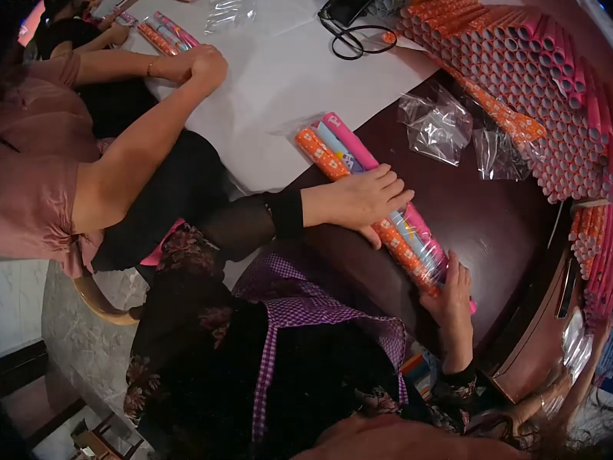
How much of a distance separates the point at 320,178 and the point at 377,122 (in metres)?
0.159

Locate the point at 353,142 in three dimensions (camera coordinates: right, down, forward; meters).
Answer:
(0.077, -0.148, 0.371)

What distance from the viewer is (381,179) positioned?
1.147 feet

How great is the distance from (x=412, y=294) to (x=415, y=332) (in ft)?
0.272

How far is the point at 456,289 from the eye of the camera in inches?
12.52

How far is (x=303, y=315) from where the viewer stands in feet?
0.921

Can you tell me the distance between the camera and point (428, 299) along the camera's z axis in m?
0.354

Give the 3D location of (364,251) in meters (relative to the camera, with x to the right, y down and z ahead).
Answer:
(0.102, 0.038, 0.407)

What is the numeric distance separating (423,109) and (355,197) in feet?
0.896

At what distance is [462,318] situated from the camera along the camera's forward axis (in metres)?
0.309

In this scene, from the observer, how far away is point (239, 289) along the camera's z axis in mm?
526

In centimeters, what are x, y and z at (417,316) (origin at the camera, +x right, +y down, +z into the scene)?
(20.5, 16.1, 38.2)

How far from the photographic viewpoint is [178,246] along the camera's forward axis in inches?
10.47

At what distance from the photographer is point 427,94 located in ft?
1.344

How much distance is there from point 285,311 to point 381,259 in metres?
0.199

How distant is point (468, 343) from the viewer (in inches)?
11.89
